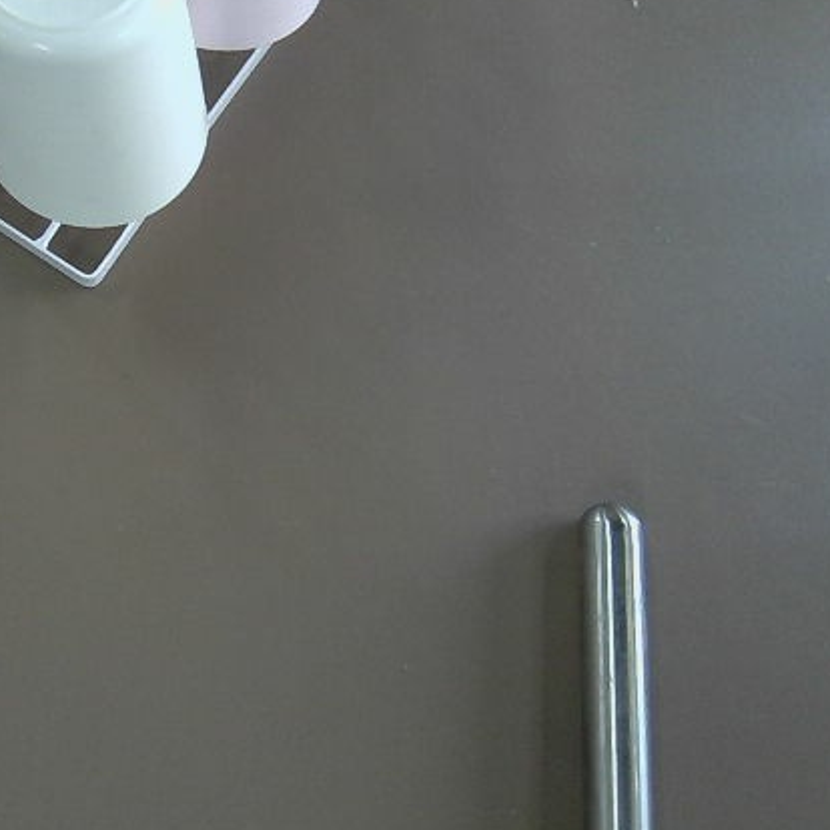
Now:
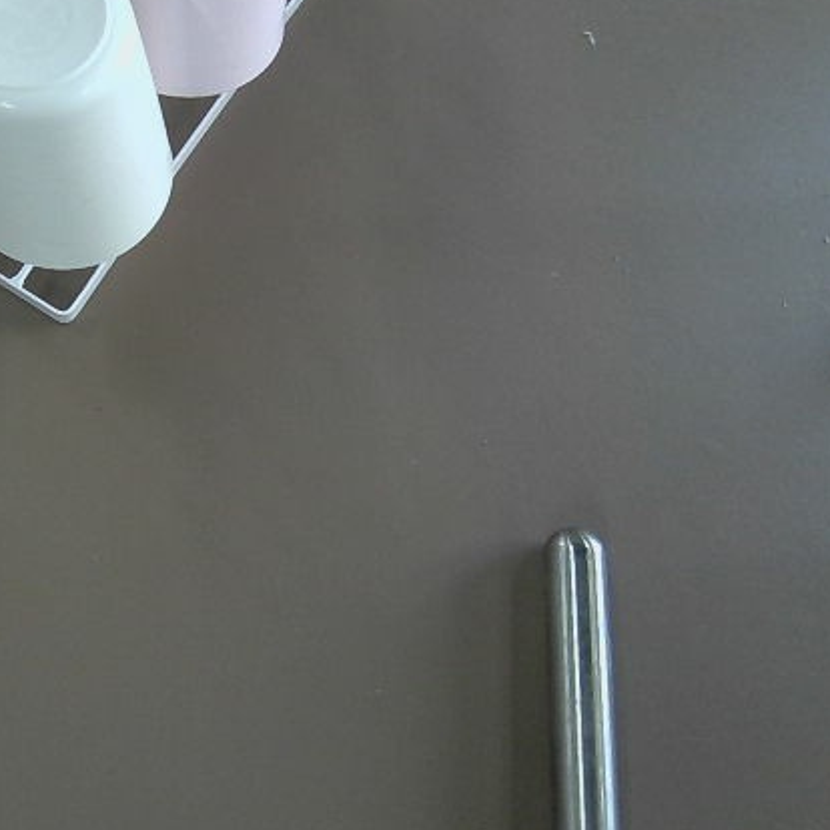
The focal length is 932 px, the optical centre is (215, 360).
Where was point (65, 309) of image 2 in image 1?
[90, 272]
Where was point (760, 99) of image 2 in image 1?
[807, 66]
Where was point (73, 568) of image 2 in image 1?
[96, 536]
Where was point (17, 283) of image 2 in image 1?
[41, 245]
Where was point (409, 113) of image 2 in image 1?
[445, 76]
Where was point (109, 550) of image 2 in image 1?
[133, 519]
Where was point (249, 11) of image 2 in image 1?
out of view
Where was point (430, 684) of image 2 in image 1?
[459, 660]
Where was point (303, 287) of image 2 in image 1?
[334, 253]
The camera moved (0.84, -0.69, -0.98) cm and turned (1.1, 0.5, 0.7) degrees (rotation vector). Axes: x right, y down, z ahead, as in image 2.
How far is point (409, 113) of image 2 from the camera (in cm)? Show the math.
In image 1: (445, 76)
Lens distortion: small
Corrected for the turn = (445, 76) rotated by (-1.1, -0.5, -0.7) degrees = (432, 93)
Parallax in x = 432 - 409 = 23 px
Pixels from centre = 432 - 215 = 217 px
Depth = (focal length × move right - pixels from centre × move ahead) / parallax = (932 × 0.84 - 217 × (-0.98)) / 23 = (782.88 - (-212.66)) / 23 = 995.54 / 23 = 43.3 cm
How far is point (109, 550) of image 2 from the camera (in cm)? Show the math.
In image 1: (133, 519)
Lens distortion: small
Corrected for the turn = (133, 519) rotated by (-1.1, -0.5, -0.7) degrees = (127, 539)
Parallax in x = 127 - 109 = 18 px
Pixels from centre = 127 - 215 = -88 px
Depth = (focal length × move right - pixels from centre × move ahead) / parallax = (932 × 0.84 - (-88) × (-0.98)) / 18 = (782.88 - 86.24) / 18 = 696.64 / 18 = 38.7 cm
